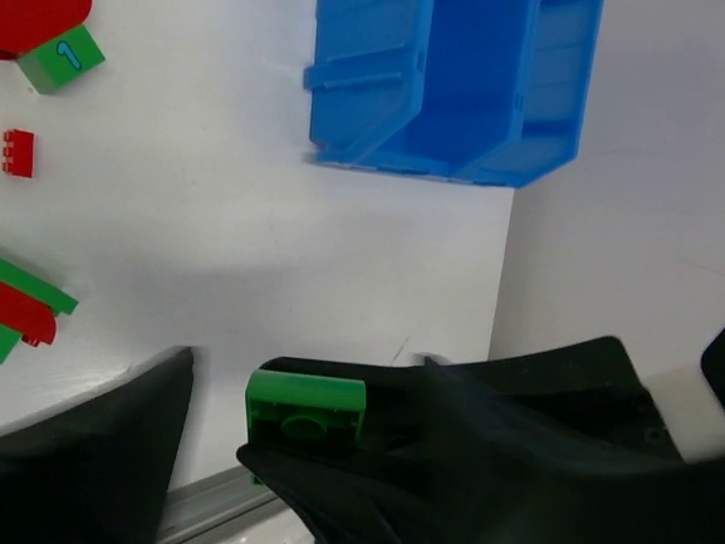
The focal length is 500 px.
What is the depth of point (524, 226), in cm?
71.0
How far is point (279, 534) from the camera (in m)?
0.48
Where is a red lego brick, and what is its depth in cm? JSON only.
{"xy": [18, 151], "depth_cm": 25.6}
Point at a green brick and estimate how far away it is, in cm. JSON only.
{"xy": [60, 62], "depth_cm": 24.7}
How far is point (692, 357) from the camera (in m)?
0.59
